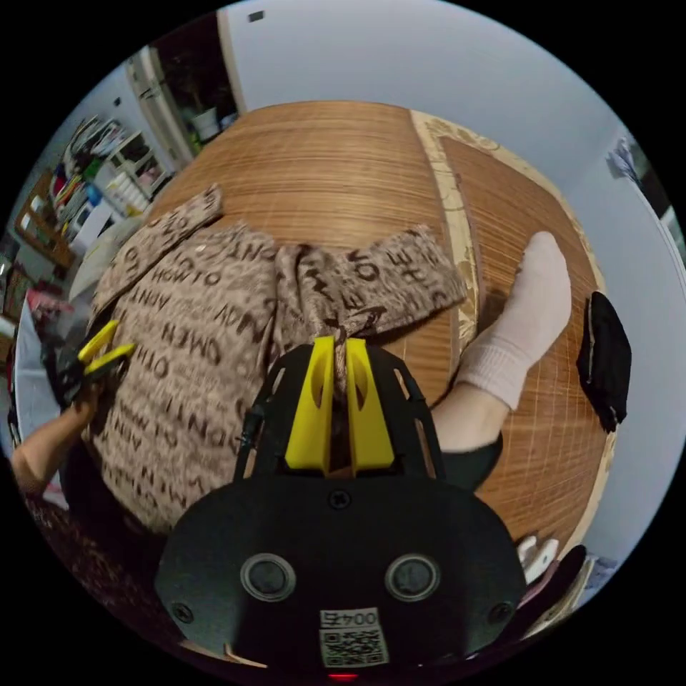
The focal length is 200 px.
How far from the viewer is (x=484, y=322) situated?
12.67 inches

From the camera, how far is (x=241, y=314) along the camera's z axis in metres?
0.309

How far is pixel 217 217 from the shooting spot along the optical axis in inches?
14.05

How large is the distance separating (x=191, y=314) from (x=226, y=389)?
6.59 inches

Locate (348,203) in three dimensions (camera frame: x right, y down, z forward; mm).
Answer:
(10, -310, 363)

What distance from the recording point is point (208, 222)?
354mm

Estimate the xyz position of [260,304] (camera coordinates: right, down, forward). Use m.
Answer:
(-0.139, -0.074, 0.312)

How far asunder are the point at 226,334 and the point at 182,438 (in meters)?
0.212

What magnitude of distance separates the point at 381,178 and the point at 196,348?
1.845ft

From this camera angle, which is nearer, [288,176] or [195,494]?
[195,494]

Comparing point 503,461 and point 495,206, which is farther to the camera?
point 495,206

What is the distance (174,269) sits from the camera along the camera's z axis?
329 mm

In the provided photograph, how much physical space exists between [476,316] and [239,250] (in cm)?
46.8

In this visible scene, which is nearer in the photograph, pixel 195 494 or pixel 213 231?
pixel 195 494

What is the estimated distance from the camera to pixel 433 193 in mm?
384

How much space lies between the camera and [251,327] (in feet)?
1.000

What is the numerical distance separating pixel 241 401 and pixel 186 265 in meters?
0.319

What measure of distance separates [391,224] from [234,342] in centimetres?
37.2

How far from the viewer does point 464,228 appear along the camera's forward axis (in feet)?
1.205

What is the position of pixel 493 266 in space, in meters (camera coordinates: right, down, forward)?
(0.333, -0.181, 0.348)

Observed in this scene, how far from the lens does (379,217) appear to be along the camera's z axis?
14.00 inches
